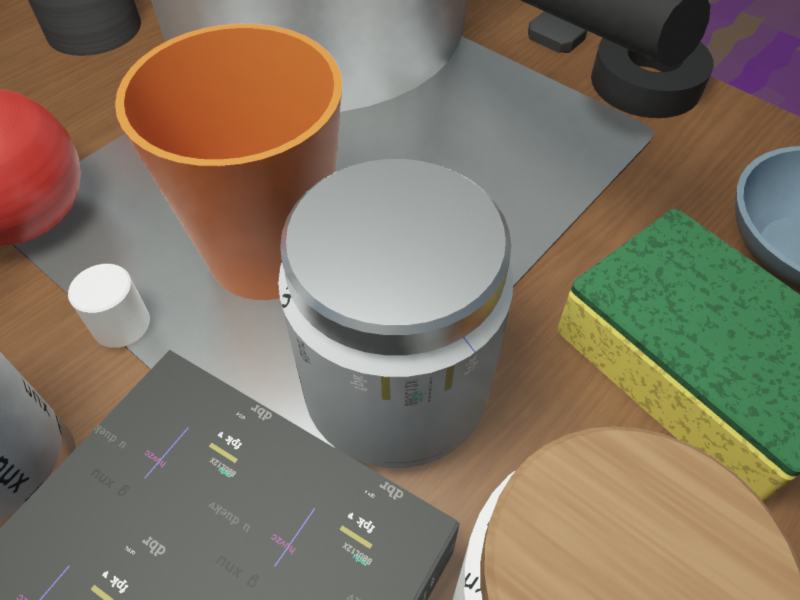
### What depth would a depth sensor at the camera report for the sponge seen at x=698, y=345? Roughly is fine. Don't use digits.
Two hundred sixty millimetres.

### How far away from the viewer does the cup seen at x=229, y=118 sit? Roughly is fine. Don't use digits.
Three hundred four millimetres.

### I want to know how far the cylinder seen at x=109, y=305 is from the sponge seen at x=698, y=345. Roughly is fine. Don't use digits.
Two hundred thirty-three millimetres.

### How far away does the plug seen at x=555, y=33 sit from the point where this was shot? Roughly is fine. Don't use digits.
Four hundred twenty-six millimetres.

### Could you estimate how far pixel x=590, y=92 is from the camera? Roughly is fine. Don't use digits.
Four hundred seven millimetres.

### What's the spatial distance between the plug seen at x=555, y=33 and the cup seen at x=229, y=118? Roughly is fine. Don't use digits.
Two hundred twenty-nine millimetres.

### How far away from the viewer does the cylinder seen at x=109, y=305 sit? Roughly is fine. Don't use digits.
Two hundred seventy-seven millimetres.

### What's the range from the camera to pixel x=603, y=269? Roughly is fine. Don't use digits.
Two hundred eighty-one millimetres.

